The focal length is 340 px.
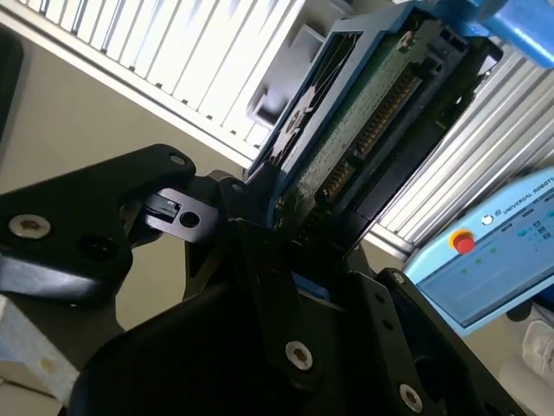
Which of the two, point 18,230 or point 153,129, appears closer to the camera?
point 18,230

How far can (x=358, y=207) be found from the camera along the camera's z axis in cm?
10.9

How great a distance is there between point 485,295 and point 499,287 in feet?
0.090

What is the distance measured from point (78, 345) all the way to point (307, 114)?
12.6 cm

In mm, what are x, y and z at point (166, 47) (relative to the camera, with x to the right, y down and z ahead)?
(-144, -210, 451)

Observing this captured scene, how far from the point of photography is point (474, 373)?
0.091 metres

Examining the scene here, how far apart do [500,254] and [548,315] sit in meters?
0.593

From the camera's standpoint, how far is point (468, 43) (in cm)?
9.3

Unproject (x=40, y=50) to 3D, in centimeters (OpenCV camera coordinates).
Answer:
(-84.3, -55.5, 121.6)

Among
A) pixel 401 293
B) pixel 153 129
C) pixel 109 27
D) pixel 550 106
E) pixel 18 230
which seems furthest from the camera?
pixel 153 129

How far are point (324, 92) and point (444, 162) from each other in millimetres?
439

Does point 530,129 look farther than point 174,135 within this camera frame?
No

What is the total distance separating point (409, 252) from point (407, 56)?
55.2cm

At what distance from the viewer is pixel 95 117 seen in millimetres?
1328

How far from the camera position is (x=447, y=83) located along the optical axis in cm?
9.6

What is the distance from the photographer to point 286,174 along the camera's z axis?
0.136m

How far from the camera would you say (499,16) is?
7.9 cm

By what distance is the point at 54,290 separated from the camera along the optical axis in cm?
6.5

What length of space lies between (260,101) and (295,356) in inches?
17.38

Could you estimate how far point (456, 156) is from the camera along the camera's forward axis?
1.690 feet

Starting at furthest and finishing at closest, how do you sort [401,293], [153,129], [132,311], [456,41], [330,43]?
[132,311] → [153,129] → [330,43] → [401,293] → [456,41]

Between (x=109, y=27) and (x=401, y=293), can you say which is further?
(x=109, y=27)

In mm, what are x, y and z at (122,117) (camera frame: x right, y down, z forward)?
(-593, -342, 1323)
